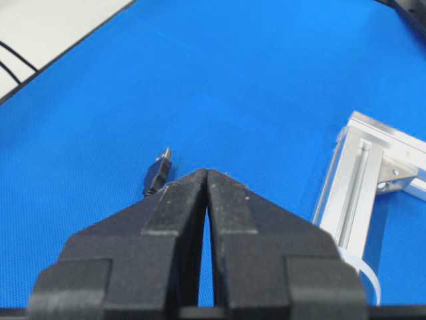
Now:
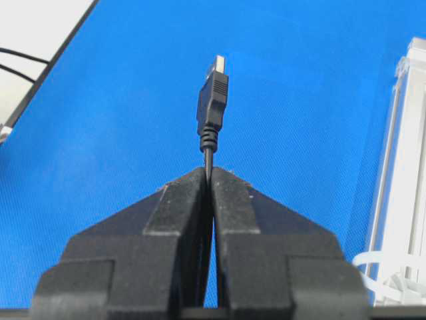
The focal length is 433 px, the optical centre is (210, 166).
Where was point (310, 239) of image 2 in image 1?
on the gripper
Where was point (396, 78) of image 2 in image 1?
[336, 143]
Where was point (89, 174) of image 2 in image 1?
[56, 164]
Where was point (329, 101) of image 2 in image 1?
[279, 149]
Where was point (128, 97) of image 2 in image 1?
[105, 110]
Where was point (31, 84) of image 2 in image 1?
[16, 84]
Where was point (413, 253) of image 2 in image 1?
hidden
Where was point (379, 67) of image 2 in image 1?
[324, 133]
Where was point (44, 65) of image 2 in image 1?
[33, 72]
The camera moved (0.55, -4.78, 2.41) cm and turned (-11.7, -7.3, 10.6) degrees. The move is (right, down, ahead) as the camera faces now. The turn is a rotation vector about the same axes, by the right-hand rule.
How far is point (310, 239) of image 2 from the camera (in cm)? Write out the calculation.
In image 1: it moves with the camera, so can't triangulate
Estimated depth ≈ 8.9 cm
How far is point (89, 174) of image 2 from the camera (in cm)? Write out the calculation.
In image 1: (56, 164)
Lens distortion: small
With the camera's turn undone = (56, 164) rotated by (11.7, 7.3, -10.6) degrees = (108, 99)
Disparity in y = 99 - 174 = -75 px
Pixels from centre = 99 - 166 = -67 px
Depth = (focal length × move down - pixels from centre × move ahead) / disparity = (433 × (-4.78) - (-67) × 2.41) / (-75) = (-2069.74 - (-161.47)) / (-75) = -1908.27 / (-75) = 25.4 cm
